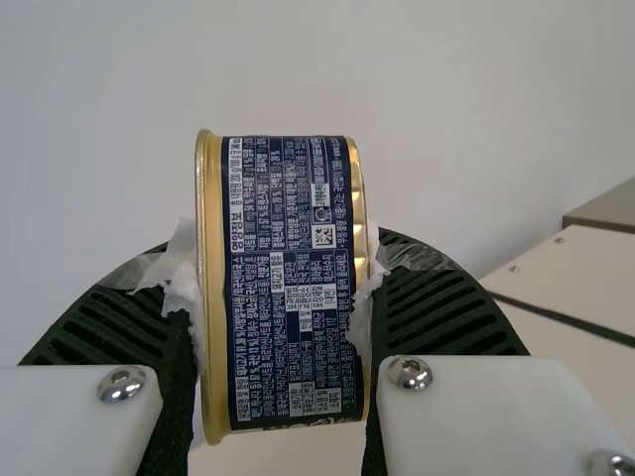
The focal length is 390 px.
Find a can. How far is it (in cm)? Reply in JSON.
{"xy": [283, 232], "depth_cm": 10.1}
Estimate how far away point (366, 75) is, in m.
0.44
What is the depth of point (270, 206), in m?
0.10
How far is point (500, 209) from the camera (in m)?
0.64
